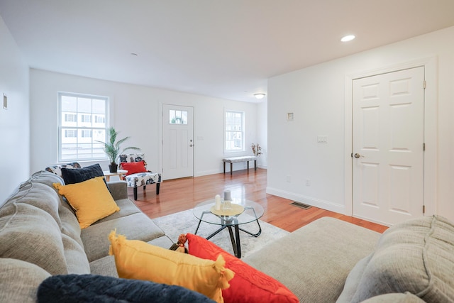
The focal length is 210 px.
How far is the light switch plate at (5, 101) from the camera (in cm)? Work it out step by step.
Opposite edges: (5, 93), (5, 109)
Physical span ≈ 17.2 cm
Span in pixels = 109 - 93 = 16 px
Distance from the camera = focal length · physical span / span in pixels = 210 · 17.2 / 16 = 225.8 cm
